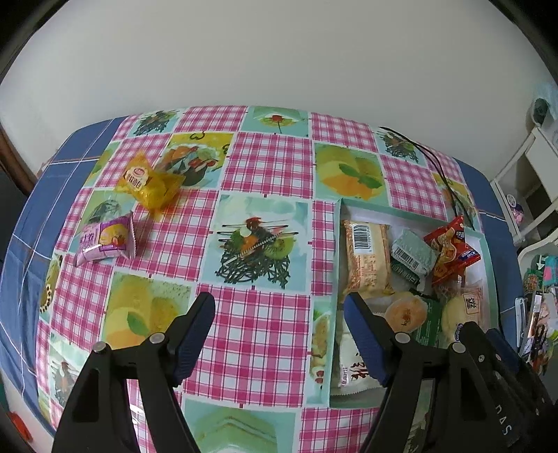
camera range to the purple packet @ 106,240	19.6 cm.
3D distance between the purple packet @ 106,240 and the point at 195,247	11.5 cm.
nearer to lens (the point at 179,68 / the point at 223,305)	The point at 223,305.
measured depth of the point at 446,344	17.3 cm.
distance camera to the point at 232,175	28.6 cm.
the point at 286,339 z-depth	20.3 cm.
